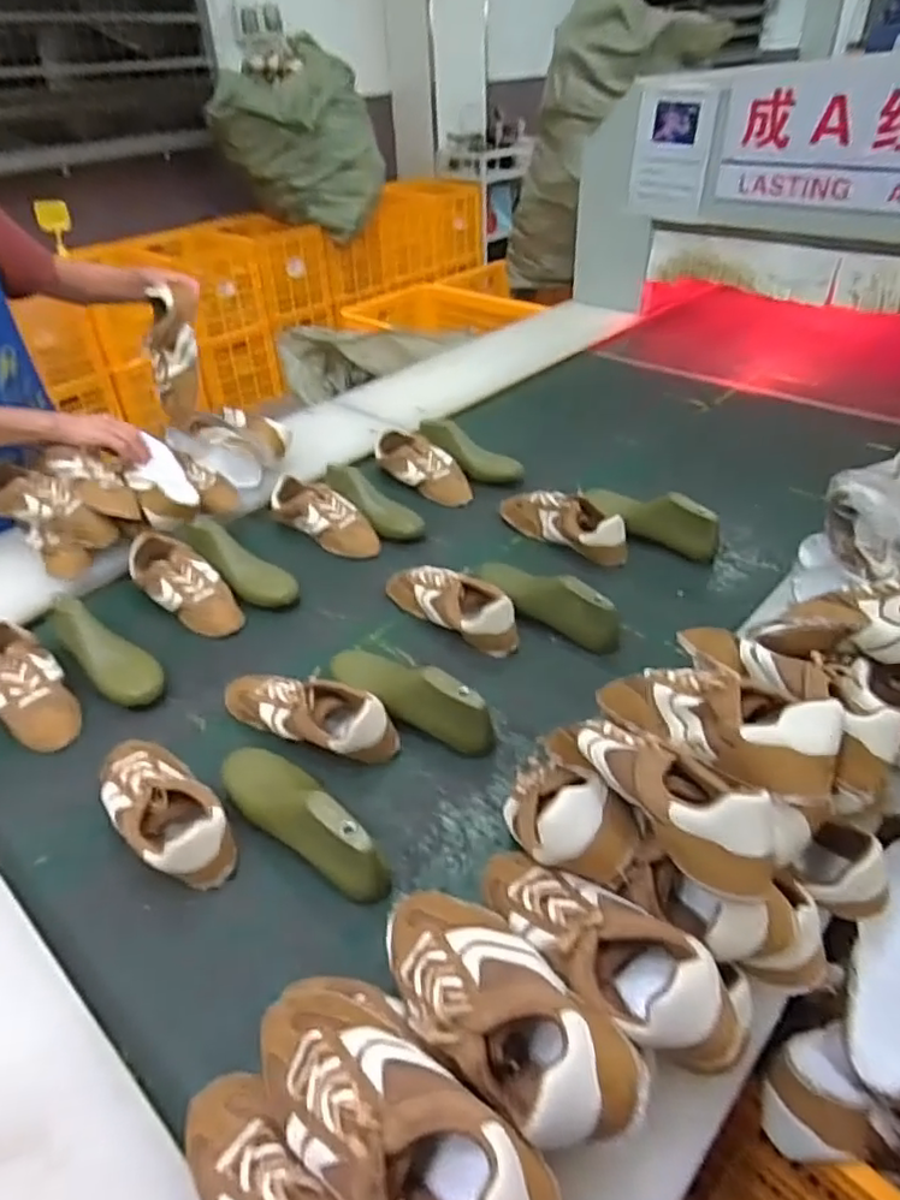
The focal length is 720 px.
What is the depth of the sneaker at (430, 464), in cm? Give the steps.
Edges: (379, 437), (471, 502)
Real size across the line of sight ≈ 22.1 cm
Size in the image = √((471 − 379)² + (502 − 437)²) = 113 px
Depth = focal length × real size ÷ size in the image = 720 × 22.1 ÷ 113 = 140.8 cm
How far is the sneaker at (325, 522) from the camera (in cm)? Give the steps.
Edges: (276, 485), (379, 552)
Real size across the line of sight ≈ 22.0 cm
Size in the image = √((379 − 276)² + (552 − 485)²) = 123 px
Depth = focal length × real size ÷ size in the image = 720 × 22.0 ÷ 123 = 128.8 cm
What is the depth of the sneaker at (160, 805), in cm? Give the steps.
Edges: (108, 754), (231, 877)
Real size across the line of sight ≈ 19.4 cm
Size in the image = √((231 − 108)² + (877 − 754)²) = 174 px
Depth = focal length × real size ÷ size in the image = 720 × 19.4 ÷ 174 = 80.3 cm
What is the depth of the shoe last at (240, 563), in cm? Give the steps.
Edges: (182, 528), (293, 607)
Real size across the line of sight ≈ 22.2 cm
Size in the image = √((293 − 182)² + (607 − 528)²) = 136 px
Depth = focal length × real size ÷ size in the image = 720 × 22.2 ÷ 136 = 117.5 cm
